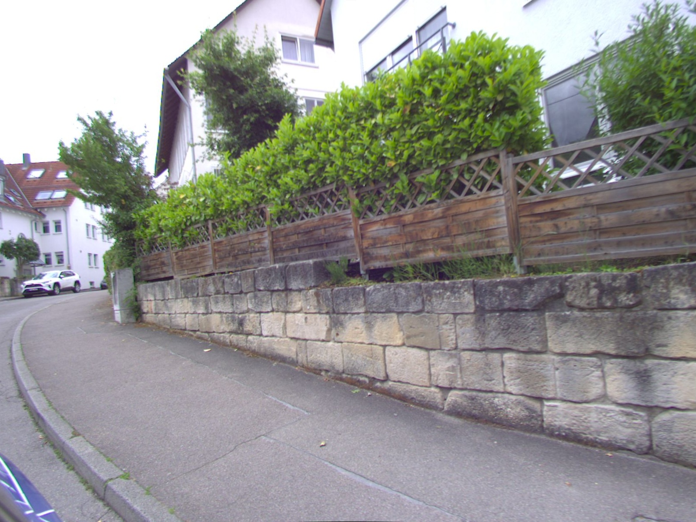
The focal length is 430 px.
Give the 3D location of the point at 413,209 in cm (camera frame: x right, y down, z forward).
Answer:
(66, -50, 430)

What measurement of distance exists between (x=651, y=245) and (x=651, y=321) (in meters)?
0.70

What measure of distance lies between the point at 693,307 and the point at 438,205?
2116 mm

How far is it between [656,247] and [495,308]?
3.78ft

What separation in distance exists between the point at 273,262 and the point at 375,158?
231cm

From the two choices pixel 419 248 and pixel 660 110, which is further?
pixel 419 248

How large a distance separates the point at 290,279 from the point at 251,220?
1968 millimetres

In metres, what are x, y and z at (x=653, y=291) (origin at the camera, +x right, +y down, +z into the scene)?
(1.84, 0.18, 2.59)

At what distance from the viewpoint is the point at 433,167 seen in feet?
13.5

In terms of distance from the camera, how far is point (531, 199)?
11.5 ft

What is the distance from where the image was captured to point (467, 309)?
3.28 metres

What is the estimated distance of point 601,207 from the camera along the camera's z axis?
3207mm

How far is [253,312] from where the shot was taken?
5660mm

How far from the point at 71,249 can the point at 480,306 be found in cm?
4369

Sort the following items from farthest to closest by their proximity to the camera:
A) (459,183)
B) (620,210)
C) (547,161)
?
(459,183) → (547,161) → (620,210)

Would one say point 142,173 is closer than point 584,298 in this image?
No

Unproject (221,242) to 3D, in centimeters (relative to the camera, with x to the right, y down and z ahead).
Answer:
(-206, -29, 710)

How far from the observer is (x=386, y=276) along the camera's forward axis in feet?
15.6

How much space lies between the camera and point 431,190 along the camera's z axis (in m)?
4.14

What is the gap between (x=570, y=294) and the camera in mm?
2867

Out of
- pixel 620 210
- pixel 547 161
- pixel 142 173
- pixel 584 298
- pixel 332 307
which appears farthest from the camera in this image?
pixel 142 173

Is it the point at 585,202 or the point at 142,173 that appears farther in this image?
the point at 142,173

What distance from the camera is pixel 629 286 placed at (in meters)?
2.66
